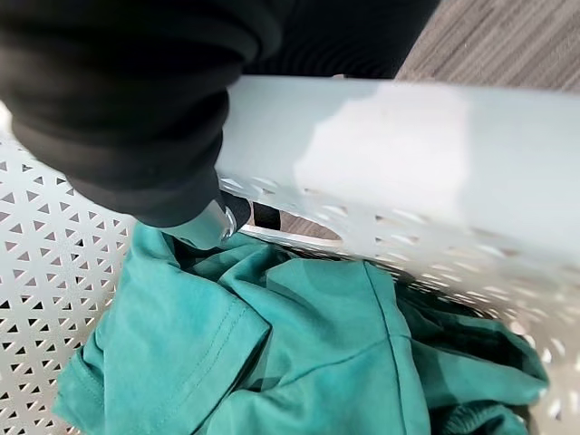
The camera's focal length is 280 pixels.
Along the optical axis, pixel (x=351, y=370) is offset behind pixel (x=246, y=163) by 0.9 in.
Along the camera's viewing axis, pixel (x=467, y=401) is 3.9 in out.
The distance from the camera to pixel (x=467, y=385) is 3.9 in.
